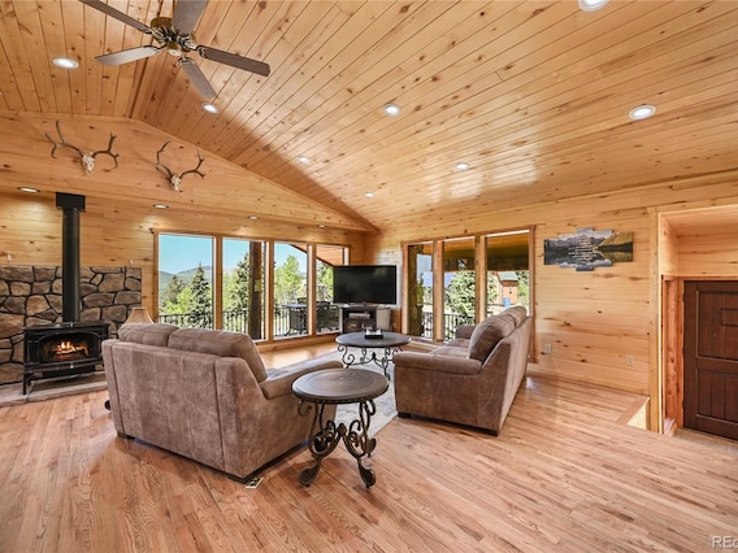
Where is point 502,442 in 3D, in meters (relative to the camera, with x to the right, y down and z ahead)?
(1.13, 1.40, 2.89)

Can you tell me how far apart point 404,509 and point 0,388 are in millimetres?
5174

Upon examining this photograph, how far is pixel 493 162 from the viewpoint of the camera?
13.4 feet

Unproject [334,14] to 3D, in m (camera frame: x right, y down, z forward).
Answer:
(-0.25, -1.94, 2.56)

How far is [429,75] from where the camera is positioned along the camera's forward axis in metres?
2.93

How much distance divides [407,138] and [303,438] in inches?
129

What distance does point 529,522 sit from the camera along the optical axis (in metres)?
1.96

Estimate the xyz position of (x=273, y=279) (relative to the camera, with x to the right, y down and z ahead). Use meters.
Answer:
(-1.85, 0.06, 6.79)

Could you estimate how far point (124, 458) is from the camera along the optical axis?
273 cm

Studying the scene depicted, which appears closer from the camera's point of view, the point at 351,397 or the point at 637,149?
the point at 351,397

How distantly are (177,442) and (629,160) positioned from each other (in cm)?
493

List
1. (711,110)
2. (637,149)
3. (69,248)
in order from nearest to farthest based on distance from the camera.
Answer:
1. (711,110)
2. (637,149)
3. (69,248)

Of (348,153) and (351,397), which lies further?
(348,153)

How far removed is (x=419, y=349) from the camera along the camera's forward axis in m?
6.44

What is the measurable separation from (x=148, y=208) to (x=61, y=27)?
2826 millimetres

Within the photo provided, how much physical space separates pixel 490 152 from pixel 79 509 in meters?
4.57

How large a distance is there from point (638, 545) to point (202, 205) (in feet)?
19.5

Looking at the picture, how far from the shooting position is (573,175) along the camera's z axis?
402 cm

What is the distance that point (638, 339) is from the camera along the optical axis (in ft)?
13.0

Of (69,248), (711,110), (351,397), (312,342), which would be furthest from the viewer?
(312,342)

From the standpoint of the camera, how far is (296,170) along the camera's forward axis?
5.46 meters

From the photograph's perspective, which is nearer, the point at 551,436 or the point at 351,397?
the point at 351,397

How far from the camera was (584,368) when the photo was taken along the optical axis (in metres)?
4.41
